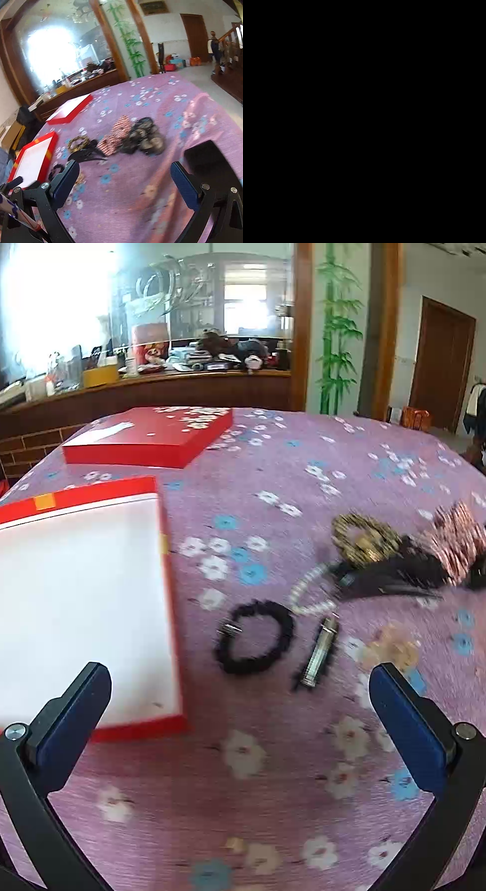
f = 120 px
**In terms of distance from the camera, does the point at x=109, y=132 exceed the point at x=59, y=201?**
yep

**What's the z-distance of the point at x=131, y=195 from the camera, in centimetres? Just the number.**
17.2

**Looking at this photo, would you say the point at x=191, y=48 is nearer to the camera than the plaid scrunchie at pixel x=116, y=136?**
nope

**Using depth, how far is the point at x=59, y=201 from the point at x=147, y=147, in centimetres? Just the number.**
17.8

**Depth estimate for the black phone at pixel x=214, y=168, please. Answer in centimetres. Just the number.**
13.8

